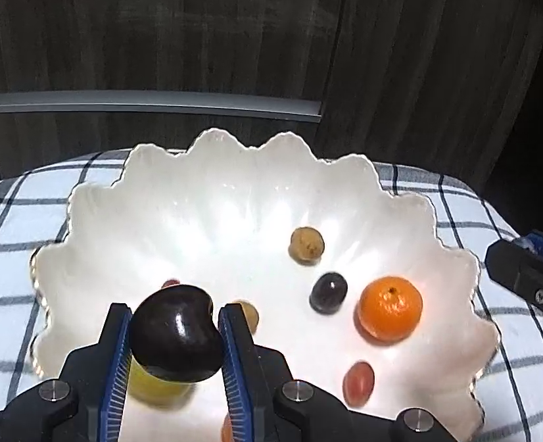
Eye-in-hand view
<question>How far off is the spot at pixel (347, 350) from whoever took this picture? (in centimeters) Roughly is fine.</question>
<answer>~27 cm</answer>
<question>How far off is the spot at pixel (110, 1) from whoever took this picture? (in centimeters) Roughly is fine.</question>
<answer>~48 cm</answer>
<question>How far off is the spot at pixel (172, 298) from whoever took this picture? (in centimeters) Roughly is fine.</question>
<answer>~11 cm</answer>
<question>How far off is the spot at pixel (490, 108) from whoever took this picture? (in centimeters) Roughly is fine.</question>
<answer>~70 cm</answer>
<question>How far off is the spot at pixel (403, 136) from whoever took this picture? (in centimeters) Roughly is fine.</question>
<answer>~73 cm</answer>
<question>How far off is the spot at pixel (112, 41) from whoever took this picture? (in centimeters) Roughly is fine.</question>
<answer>~52 cm</answer>
